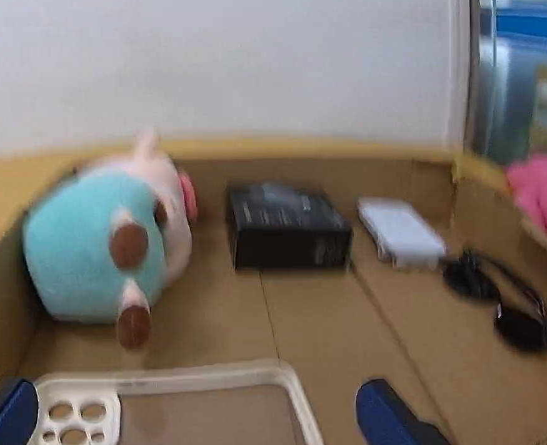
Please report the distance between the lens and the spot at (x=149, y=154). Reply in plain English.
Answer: The camera is separated from the spot at (x=149, y=154) by 0.313 m.
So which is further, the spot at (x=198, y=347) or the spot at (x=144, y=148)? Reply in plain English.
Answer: Ranking the spot at (x=198, y=347) and the spot at (x=144, y=148) by depth, the farther comes out as the spot at (x=144, y=148).
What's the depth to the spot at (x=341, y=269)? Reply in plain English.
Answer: The depth of the spot at (x=341, y=269) is 0.328 m.
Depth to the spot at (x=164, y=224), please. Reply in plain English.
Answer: The depth of the spot at (x=164, y=224) is 0.245 m.
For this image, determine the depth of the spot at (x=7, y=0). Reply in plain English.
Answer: Looking through the camera, the spot at (x=7, y=0) is about 0.602 m away.
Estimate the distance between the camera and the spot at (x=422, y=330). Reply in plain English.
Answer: In this image, the depth of the spot at (x=422, y=330) is roughly 0.261 m.
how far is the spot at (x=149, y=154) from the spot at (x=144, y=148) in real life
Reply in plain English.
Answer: The spot at (x=144, y=148) and the spot at (x=149, y=154) sit about 0.013 m from each other.
